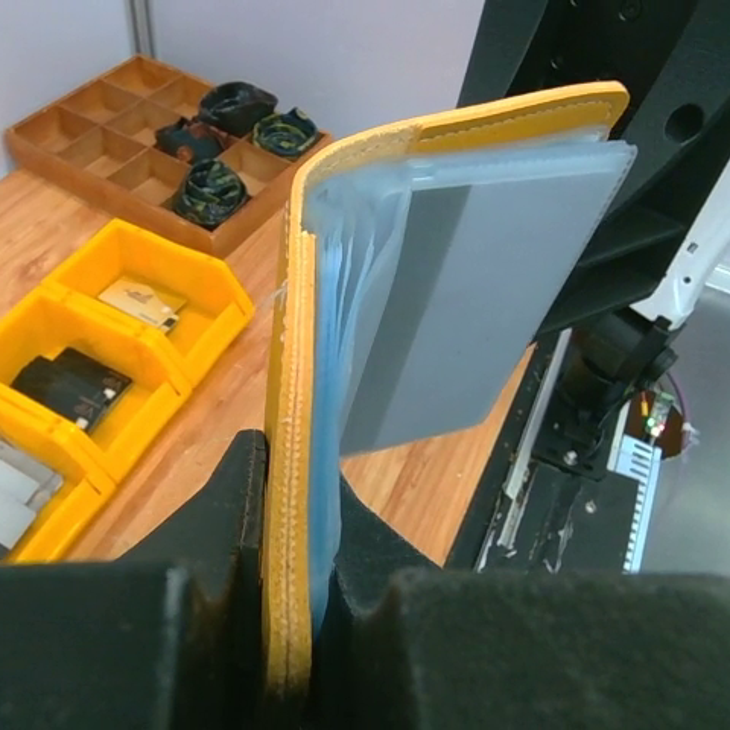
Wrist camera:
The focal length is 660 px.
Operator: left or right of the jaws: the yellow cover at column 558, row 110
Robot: Right
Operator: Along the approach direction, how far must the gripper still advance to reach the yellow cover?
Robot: About 0.033 metres
